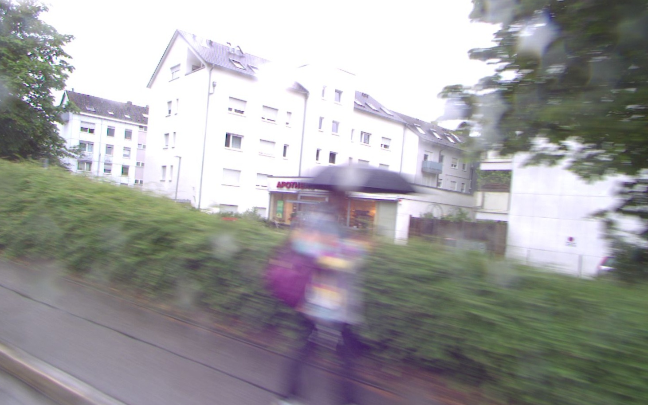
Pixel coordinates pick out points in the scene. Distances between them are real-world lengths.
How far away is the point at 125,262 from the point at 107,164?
6850cm

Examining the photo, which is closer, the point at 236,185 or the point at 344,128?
the point at 236,185

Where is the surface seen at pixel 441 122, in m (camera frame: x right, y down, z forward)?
(1.76, -1.17, 6.76)

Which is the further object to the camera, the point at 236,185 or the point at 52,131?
the point at 236,185

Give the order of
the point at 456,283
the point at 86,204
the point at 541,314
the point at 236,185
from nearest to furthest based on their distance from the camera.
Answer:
1. the point at 541,314
2. the point at 456,283
3. the point at 86,204
4. the point at 236,185

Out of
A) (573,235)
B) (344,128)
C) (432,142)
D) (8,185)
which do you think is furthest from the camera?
(432,142)

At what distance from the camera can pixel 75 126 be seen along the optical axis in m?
62.7

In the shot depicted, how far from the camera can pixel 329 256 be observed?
265 centimetres

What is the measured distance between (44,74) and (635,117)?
24206 mm

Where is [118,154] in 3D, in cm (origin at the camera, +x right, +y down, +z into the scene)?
(-3214, -726, 6695)

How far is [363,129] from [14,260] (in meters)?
42.2

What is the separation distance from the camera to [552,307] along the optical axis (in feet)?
11.6

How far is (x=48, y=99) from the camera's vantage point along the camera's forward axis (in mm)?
21261

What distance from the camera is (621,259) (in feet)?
24.3

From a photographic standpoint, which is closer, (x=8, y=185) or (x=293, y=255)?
(x=293, y=255)

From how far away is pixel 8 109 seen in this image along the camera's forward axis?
66.9 ft

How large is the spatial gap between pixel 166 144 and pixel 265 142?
9.60 metres

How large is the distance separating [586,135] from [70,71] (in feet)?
90.0

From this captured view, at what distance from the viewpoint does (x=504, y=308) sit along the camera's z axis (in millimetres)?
3598

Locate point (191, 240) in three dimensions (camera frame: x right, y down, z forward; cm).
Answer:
(-152, 42, 494)

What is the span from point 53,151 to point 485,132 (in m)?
25.4

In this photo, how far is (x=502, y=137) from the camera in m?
7.52

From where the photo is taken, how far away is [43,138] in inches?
884
